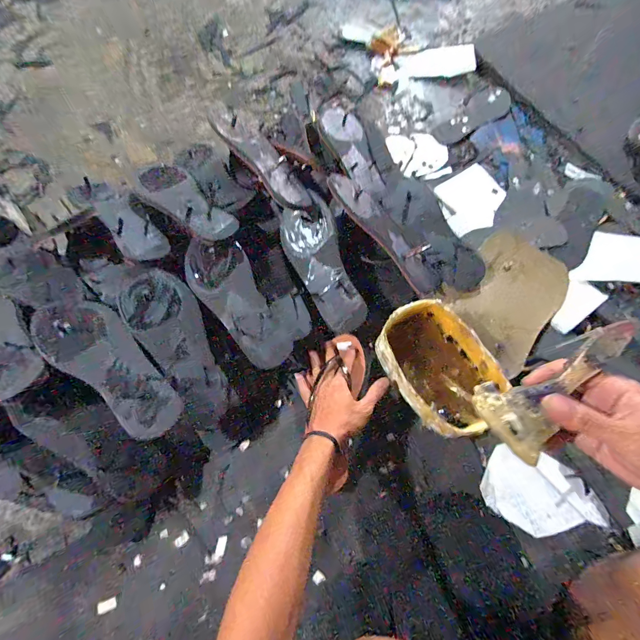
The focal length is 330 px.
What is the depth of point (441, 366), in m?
0.469
